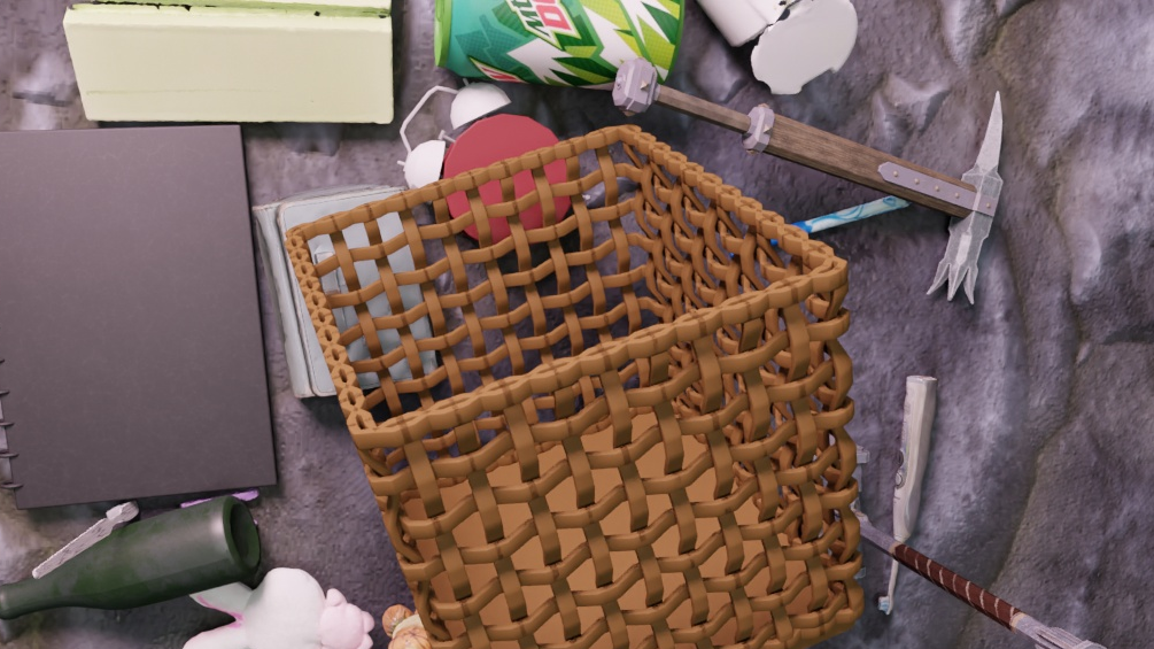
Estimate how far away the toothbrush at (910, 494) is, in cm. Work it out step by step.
Edge pixels: (919, 375), (891, 612)
Actual span across the view ~ 18.1 cm
Span in the image = sqrt((919 - 891)**2 + (612 - 375)**2) = 239 px
Focal length ~ 1050 px
Depth = focal length * actual span / span in the image = 1050 * 18.1 / 239 = 79.5 cm
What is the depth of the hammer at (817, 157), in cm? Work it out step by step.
Edge pixels: (611, 98), (1001, 135)
Actual span across the view ~ 25.8 cm
Span in the image = sqrt((1001 - 611)**2 + (135 - 98)**2) = 392 px
Depth = focal length * actual span / span in the image = 1050 * 25.8 / 392 = 69.1 cm
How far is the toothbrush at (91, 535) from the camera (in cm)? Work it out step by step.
Edge pixels: (31, 574), (136, 504)
Actual span across the view ~ 7.2 cm
Span in the image = sqrt((136 - 31)**2 + (574 - 504)**2) = 126 px
Depth = focal length * actual span / span in the image = 1050 * 7.2 / 126 = 60.0 cm
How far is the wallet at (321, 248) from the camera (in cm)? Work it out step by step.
Edge pixels: (291, 198), (334, 395)
Actual span across the view ~ 13.0 cm
Span in the image = sqrt((334 - 291)**2 + (395 - 198)**2) = 202 px
Depth = focal length * actual span / span in the image = 1050 * 13.0 / 202 = 67.6 cm
